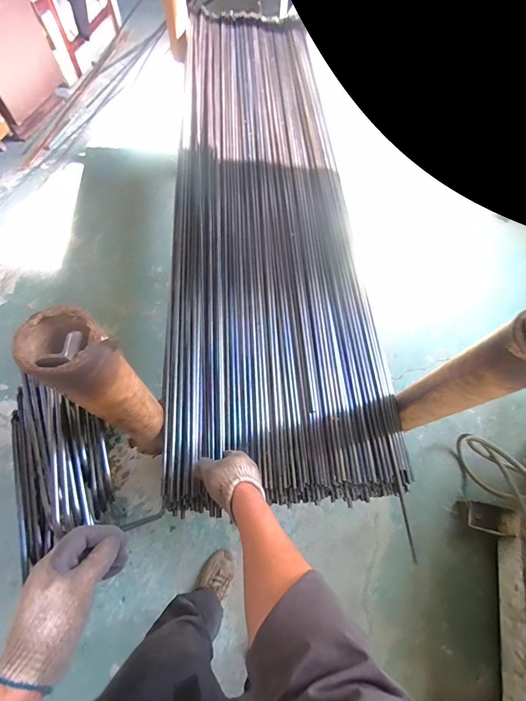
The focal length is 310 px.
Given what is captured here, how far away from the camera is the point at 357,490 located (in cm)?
67.1

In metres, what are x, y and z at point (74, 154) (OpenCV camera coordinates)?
(-1.214, -1.261, 1.995)

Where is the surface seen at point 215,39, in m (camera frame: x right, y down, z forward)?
(-0.206, -1.346, 1.341)

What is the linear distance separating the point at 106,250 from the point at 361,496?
163.3cm

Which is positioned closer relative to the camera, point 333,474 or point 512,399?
point 333,474

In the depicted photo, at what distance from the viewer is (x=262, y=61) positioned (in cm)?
130.8

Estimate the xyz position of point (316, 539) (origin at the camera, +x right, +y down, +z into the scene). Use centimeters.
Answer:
(20.8, 73.0, 119.7)

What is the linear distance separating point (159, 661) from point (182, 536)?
0.68 metres

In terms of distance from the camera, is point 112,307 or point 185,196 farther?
point 112,307

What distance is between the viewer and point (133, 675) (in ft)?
1.71

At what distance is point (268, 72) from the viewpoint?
127.9 centimetres

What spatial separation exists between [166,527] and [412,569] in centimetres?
93.2

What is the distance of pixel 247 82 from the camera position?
4.042 ft

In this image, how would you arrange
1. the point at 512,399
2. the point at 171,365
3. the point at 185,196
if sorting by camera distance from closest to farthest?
the point at 171,365, the point at 185,196, the point at 512,399

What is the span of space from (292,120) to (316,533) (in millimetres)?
1564

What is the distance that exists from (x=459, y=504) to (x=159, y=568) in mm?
1199

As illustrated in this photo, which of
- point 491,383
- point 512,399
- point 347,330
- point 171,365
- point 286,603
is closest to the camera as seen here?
point 286,603

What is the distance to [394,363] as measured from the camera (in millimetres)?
1587

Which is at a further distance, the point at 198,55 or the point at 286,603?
the point at 198,55

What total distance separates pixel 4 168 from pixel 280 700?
2.72 meters

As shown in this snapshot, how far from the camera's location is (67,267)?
1568 millimetres

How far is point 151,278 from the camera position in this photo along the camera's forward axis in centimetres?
162.4

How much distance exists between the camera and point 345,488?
26.11 inches
